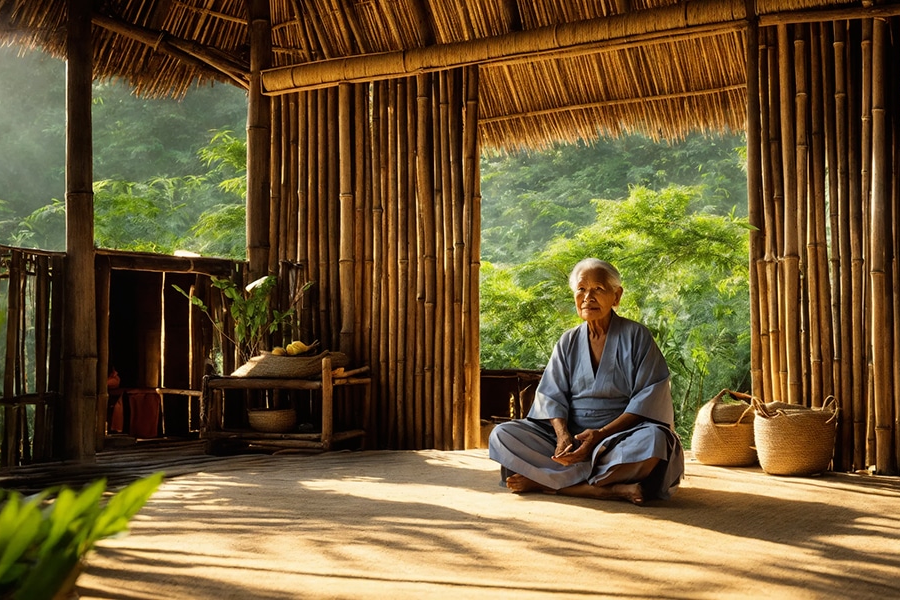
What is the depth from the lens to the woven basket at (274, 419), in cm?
554.7
